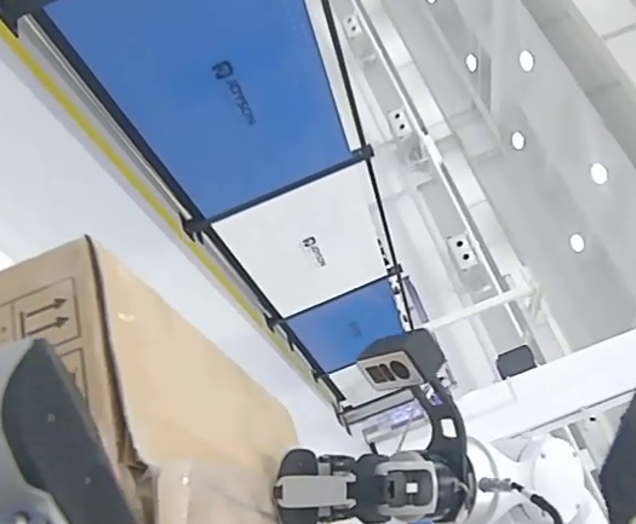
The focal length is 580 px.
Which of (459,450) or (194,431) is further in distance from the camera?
(459,450)

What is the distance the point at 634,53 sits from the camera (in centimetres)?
710.1

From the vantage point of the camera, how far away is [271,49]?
266.6 centimetres

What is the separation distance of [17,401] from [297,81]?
2.858 m

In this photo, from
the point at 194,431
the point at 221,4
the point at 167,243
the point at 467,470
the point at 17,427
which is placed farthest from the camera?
the point at 167,243

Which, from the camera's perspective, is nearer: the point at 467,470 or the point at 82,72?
the point at 467,470

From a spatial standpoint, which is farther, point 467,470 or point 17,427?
point 467,470

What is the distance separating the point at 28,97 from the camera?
2163 mm

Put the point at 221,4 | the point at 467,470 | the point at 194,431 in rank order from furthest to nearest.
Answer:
the point at 221,4 > the point at 467,470 > the point at 194,431

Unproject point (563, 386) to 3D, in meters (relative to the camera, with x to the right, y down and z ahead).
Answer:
(2.682, 1.342, 6.040)

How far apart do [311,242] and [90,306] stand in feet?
11.594

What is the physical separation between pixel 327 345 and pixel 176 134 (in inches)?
101.19

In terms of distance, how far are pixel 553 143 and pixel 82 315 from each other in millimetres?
8295

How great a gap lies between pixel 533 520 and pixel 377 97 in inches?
325.81

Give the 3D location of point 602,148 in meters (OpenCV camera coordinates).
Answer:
(3.760, -1.505, 7.720)

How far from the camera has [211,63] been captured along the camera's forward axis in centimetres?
263.6

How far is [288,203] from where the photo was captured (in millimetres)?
3446

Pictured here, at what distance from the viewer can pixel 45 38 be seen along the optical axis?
242.6 centimetres

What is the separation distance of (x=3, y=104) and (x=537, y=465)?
2.027 meters

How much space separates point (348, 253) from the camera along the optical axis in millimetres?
3971

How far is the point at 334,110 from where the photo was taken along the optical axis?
9.904 ft

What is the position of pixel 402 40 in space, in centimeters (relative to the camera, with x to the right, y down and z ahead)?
(122.4, -314.2, 875.3)

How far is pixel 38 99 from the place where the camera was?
2.228m
